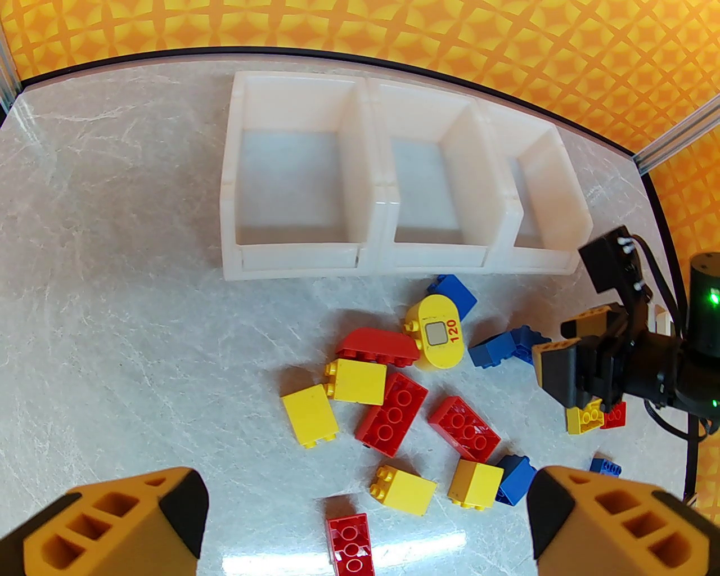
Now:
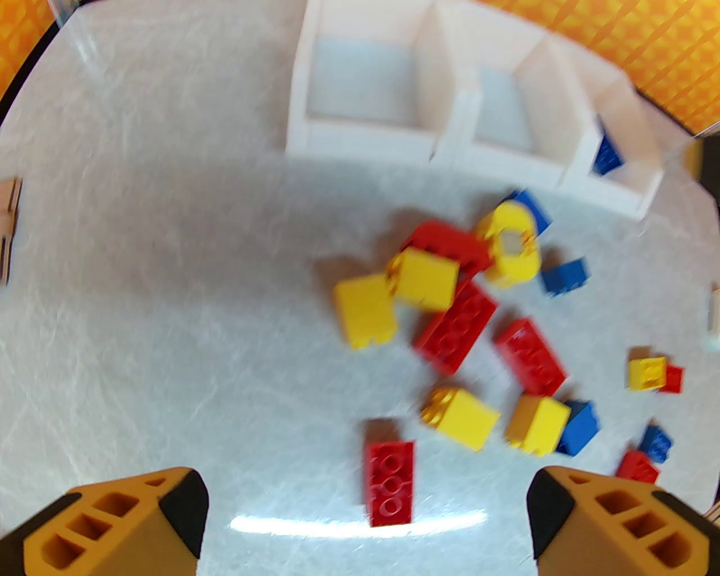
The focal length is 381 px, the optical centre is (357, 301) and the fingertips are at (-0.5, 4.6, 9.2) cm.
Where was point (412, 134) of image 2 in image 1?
[336, 246]
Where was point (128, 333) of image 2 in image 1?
[113, 444]
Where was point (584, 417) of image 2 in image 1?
[522, 469]
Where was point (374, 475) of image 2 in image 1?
[335, 543]
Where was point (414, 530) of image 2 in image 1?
out of view
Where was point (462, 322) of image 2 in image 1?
[396, 411]
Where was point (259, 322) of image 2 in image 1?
[222, 429]
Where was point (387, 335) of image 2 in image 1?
[331, 435]
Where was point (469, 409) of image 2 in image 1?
[408, 485]
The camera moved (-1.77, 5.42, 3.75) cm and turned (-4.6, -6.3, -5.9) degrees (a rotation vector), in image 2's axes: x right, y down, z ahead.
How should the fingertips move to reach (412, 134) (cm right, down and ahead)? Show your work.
Match in image 1: (336, 246)
Lens distortion: too large to triangulate
Depth ≈ 24.7 cm
Right of the camera ≈ 3.8 cm
Down from the camera ≈ -11.8 cm
From the fingertips = (right, down, depth) - fingertips = (3.8, -11.8, 24.7) - (-0.5, 4.6, 9.2) = (4.3, -16.4, 15.5) cm
Between the fingers? no
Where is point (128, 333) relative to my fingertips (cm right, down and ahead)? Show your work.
Match in image 1: (113, 444)
Lens distortion: too large to triangulate
Depth ≈ 23.6 cm
Right of the camera ≈ -16.7 cm
Down from the camera ≈ 2.3 cm
From the fingertips = (right, down, depth) - fingertips = (-16.7, 2.3, 23.6) - (-0.5, 4.6, 9.2) = (-16.2, -2.3, 14.4) cm
Between the fingers? no
